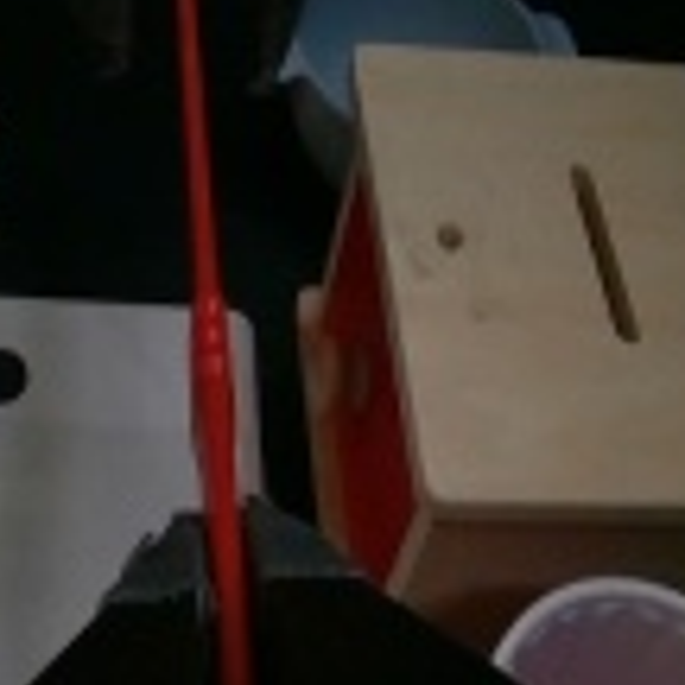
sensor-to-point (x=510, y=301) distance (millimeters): 312
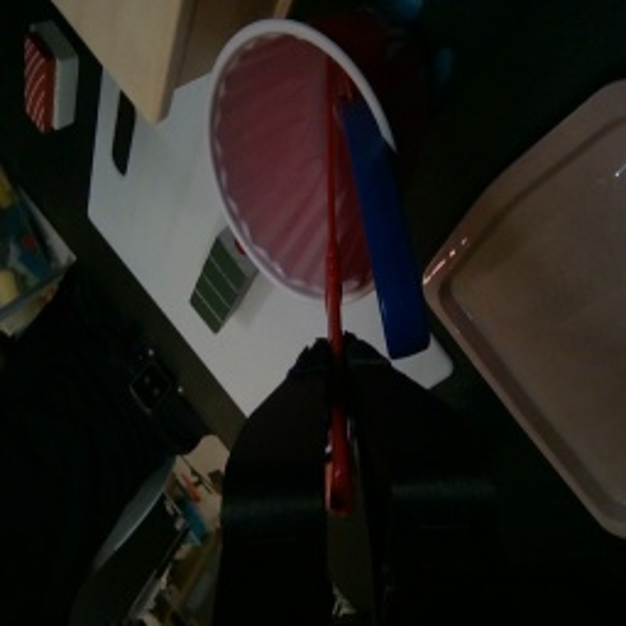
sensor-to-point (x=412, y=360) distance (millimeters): 331
